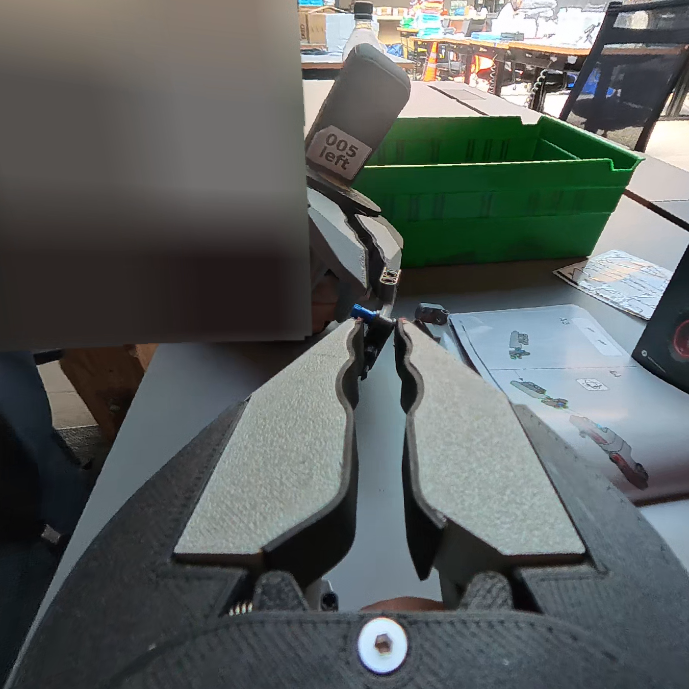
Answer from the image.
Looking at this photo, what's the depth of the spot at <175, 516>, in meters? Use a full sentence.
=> Relative to the camera, the spot at <175, 516> sits at a depth of 0.071m.
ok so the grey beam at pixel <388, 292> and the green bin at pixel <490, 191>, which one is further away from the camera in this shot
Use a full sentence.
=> Looking at the grey beam at pixel <388, 292> and the green bin at pixel <490, 191>, the one further back is the green bin.
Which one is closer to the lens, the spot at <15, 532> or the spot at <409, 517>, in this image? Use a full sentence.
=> Between the spot at <15, 532> and the spot at <409, 517>, the one that comes first in depth is the spot at <409, 517>.
